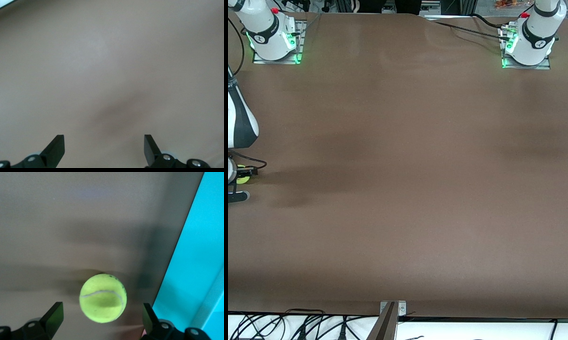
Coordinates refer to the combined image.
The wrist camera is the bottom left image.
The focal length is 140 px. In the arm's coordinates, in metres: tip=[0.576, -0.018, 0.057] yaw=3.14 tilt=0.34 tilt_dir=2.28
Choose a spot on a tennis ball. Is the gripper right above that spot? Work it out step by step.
Tennis ball: at (103, 298)
Where the gripper would land: (103, 302)
Gap right in the image ≈ 0.001 m
Gap up in the image ≈ 0.004 m
Image right, in the arm's axes = (cos(yaw), sin(yaw)) = (cos(3.14), sin(3.14)) = (-1.000, 0.002)
Image up, in the arm's axes = (-sin(yaw), cos(yaw)) = (-0.002, -1.000)
Move = gap right × image right + gap up × image up = 0.001 × (-1.000, 0.002) + 0.004 × (-0.002, -1.000) = (-0.001, -0.004) m
Target = tip + move = (0.576, -0.018) + (-0.001, -0.004) = (0.575, -0.022) m
Distance to move = √((-0.001)² + (-0.004)²) = 0.004 m
Lined up (within 0.02 m)? 0.004 < 0.02, so yes
